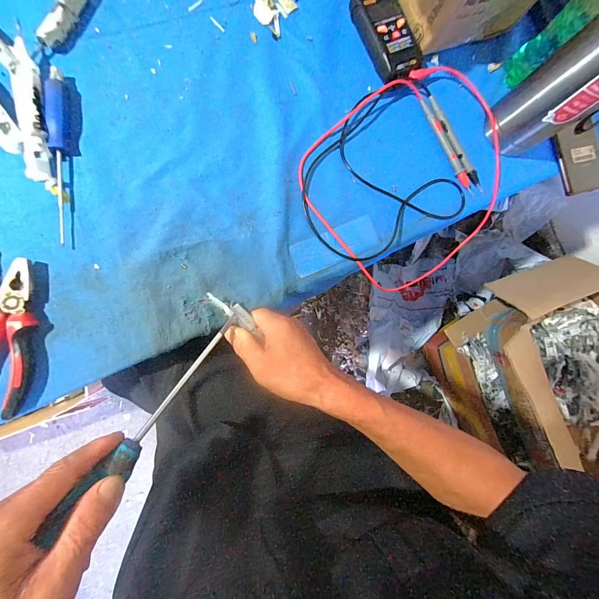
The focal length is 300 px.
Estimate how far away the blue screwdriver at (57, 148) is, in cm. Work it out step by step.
Opposite edges: (58, 68), (60, 243)
Actual span across the line of sight ≈ 18.9 cm
Span in pixels = √((60 − 58)² + (243 − 68)²) = 175 px
Depth = focal length × actual span / span in pixels = 300 × 18.9 / 175 = 32.4 cm
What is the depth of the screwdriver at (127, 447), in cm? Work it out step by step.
Opposite edges: (233, 322), (32, 540)
Actual span across the line of sight ≈ 26.3 cm
Span in pixels = √((233 − 32)² + (540 − 322)²) = 297 px
Depth = focal length × actual span / span in pixels = 300 × 26.3 / 297 = 26.6 cm
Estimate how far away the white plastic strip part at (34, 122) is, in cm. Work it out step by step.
Opposite edges: (18, 35), (41, 181)
Actual span across the line of sight ≈ 15.7 cm
Span in pixels = √((41 − 18)² + (181 − 35)²) = 148 px
Depth = focal length × actual span / span in pixels = 300 × 15.7 / 148 = 31.8 cm
